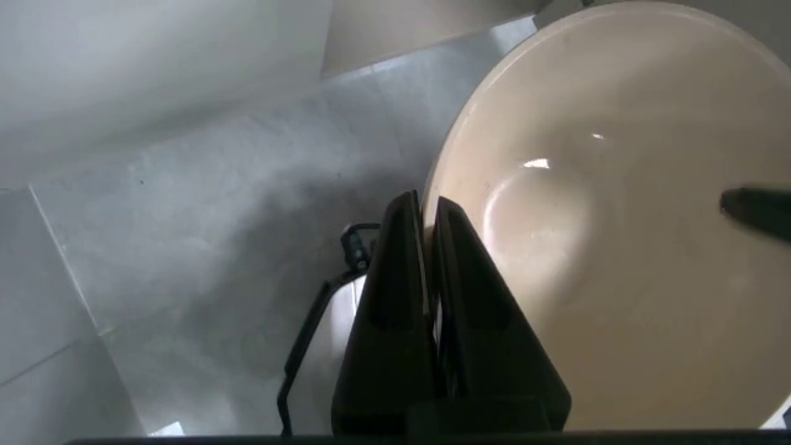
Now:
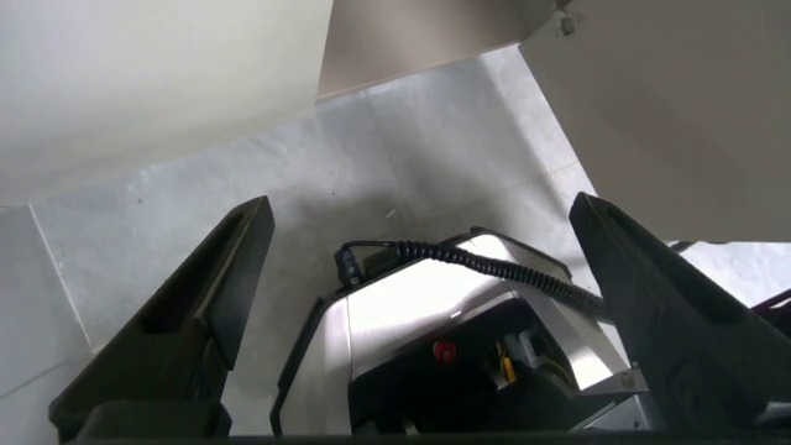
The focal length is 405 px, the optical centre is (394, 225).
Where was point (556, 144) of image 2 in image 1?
hidden
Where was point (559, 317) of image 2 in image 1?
hidden
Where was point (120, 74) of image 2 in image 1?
[112, 50]
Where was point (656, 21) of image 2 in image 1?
out of view
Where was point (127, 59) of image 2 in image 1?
[119, 34]
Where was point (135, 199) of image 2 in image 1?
[137, 181]
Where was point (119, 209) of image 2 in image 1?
[121, 191]
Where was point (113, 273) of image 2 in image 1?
[117, 256]
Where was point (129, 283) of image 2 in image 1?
[133, 266]
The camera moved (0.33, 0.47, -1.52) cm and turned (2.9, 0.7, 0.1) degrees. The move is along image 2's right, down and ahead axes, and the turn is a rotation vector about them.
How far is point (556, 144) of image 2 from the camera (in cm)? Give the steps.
In image 1: hidden, so can't triangulate
Estimated depth ~ 82.2 cm
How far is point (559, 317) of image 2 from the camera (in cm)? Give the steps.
In image 1: hidden, so can't triangulate
Estimated depth ~ 56.2 cm
